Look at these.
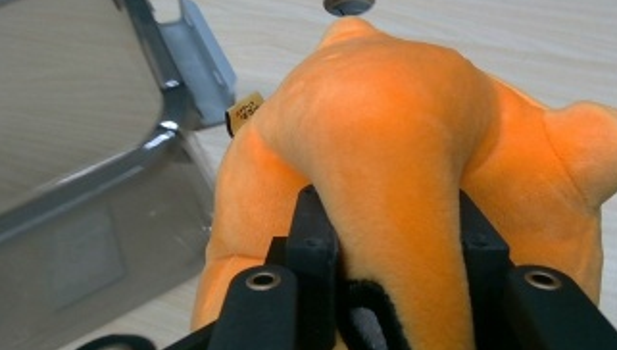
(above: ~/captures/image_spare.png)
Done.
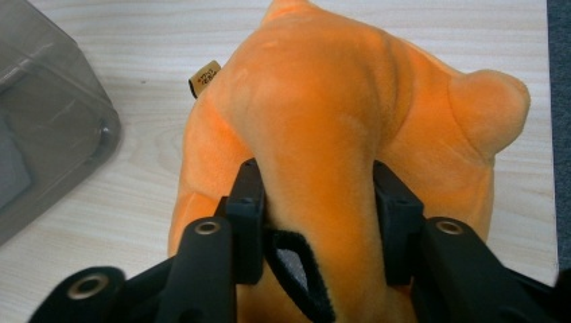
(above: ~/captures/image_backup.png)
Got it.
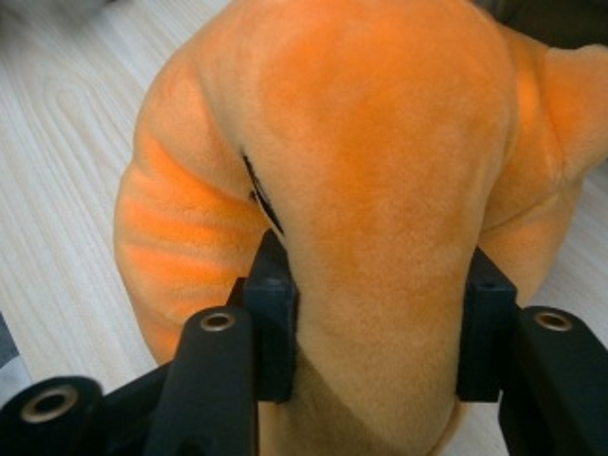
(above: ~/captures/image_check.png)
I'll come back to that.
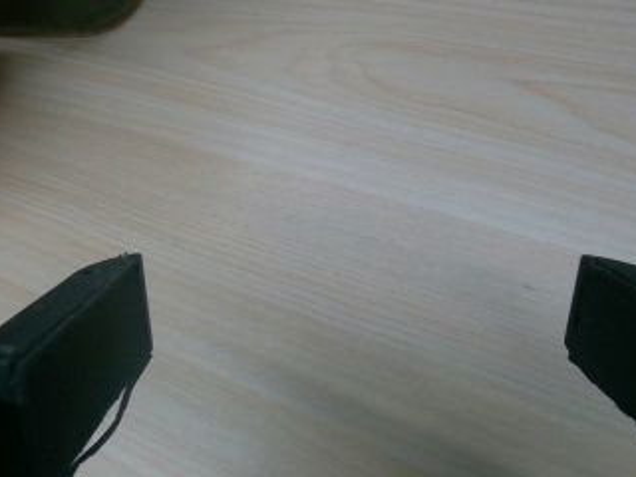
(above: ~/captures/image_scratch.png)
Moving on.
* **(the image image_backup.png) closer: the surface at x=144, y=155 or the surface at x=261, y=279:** The surface at x=261, y=279.
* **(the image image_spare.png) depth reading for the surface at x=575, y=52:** 32.0 cm.
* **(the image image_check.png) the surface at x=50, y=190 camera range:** 20.4 cm.
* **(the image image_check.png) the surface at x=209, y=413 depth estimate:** 5.1 cm.
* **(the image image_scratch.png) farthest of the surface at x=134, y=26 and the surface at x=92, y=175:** The surface at x=134, y=26.
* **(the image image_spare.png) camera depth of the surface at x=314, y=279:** 7.2 cm.
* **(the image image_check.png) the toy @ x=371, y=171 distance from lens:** 7.0 cm.
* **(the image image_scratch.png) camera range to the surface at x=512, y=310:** 13.9 cm.
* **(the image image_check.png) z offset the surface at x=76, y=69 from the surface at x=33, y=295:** 4.9 cm.
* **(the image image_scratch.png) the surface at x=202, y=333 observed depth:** 15.2 cm.
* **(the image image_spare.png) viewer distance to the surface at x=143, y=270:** 23.8 cm.
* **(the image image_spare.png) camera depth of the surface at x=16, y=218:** 17.5 cm.
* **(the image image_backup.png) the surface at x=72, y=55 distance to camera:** 22.9 cm.
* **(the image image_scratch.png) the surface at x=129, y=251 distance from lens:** 17.1 cm.
